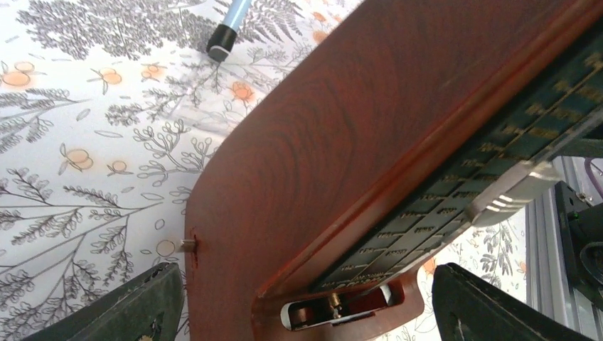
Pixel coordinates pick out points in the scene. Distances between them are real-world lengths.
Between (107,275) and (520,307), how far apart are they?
0.158 meters

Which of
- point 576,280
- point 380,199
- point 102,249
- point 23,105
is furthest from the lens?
point 576,280

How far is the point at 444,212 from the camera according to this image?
0.076 meters

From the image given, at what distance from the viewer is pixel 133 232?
156mm

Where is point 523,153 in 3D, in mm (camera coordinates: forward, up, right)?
(64, 3, 47)

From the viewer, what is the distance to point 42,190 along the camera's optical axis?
0.486ft

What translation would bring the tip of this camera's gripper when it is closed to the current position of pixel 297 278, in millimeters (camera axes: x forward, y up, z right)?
(-6, 3, -3)

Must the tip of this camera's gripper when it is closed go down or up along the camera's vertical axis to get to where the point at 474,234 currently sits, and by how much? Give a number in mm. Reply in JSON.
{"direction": "down", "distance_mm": 28}

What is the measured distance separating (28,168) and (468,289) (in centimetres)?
19.4

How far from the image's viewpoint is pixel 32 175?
0.150 meters

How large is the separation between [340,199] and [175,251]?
0.399 feet

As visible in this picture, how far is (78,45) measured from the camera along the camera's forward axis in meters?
0.205

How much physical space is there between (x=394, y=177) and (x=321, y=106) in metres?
0.031

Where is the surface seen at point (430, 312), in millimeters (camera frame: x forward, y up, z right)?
(217, -102, 91)

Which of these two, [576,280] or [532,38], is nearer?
[532,38]

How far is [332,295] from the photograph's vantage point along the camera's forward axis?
0.111 metres

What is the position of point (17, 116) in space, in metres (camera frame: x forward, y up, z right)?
(0.162, 0.028, -0.151)

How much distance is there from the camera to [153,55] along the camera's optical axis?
23.2 cm

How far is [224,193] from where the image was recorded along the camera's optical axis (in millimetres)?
126

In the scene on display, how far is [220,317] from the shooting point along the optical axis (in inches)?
4.54

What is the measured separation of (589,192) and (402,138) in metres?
0.620

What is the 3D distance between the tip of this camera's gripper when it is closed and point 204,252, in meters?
0.062

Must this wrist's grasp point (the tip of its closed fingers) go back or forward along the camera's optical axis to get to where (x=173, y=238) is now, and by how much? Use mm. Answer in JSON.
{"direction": "forward", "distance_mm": 69}

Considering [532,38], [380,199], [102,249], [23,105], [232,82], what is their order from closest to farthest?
1. [532,38]
2. [380,199]
3. [102,249]
4. [23,105]
5. [232,82]

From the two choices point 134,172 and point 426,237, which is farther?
point 134,172

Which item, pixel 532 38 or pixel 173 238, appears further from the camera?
pixel 173 238

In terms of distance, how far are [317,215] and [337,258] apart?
0.051ft
